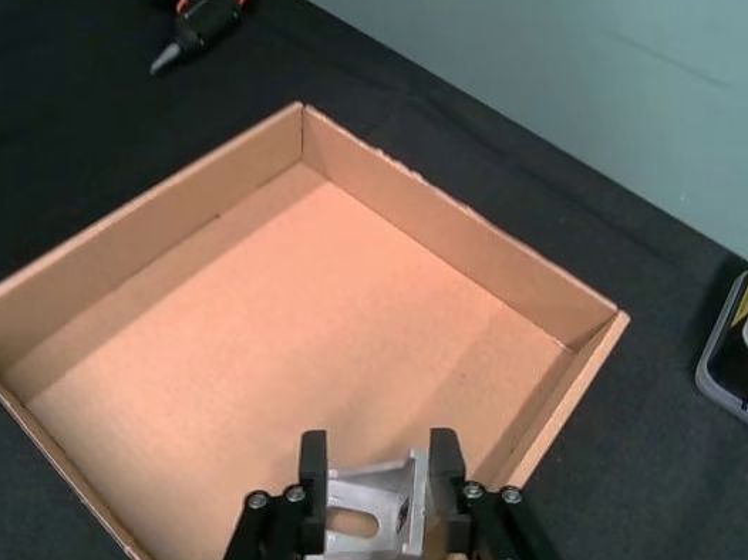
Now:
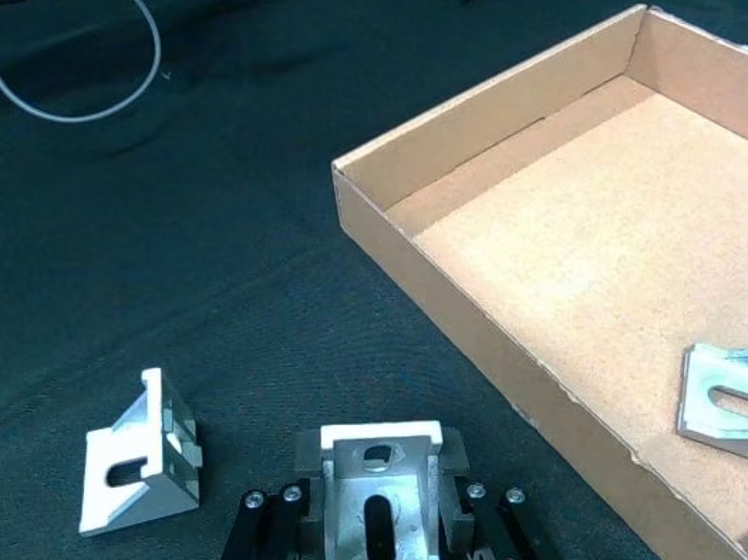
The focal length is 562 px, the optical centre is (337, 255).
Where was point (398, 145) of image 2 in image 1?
[28, 288]
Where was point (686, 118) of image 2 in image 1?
[349, 208]
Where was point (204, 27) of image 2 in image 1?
out of view
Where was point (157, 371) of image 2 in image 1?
out of view
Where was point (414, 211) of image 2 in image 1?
[69, 341]
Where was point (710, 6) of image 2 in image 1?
[387, 82]
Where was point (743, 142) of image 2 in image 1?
[393, 232]
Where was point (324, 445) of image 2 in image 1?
out of view
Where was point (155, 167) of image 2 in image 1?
out of view
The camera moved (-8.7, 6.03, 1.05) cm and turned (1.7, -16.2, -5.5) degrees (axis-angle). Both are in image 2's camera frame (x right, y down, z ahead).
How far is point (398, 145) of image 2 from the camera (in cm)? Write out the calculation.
In image 1: (28, 288)
Lens distortion: small
Without the rotation = (28, 288) rotated by (-1.7, 16.2, 5.5) degrees = (209, 281)
Disparity in x = 209 - 398 = -189 px
Pixels from centre = 209 - 337 = -128 px
Depth = (focal length · move right - pixels from centre · move ahead) / disparity = (562 · (-8.7) - (-128) · 1.05) / (-189) = (-4889.4 - (-134.4)) / (-189) = -4755 / (-189) = 25.2 cm
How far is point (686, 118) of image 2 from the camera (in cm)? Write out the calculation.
In image 1: (349, 208)
Lens distortion: small
Without the rotation = (349, 208) rotated by (-1.7, 16.2, 5.5) degrees = (517, 232)
Disparity in x = 517 - 686 = -169 px
Pixels from centre = 517 - 337 = 180 px
Depth = (focal length · move right - pixels from centre · move ahead) / disparity = (562 · (-8.7) - 180 · 1.05) / (-169) = (-4889.4 - 189) / (-169) = -5078.4 / (-169) = 30.0 cm
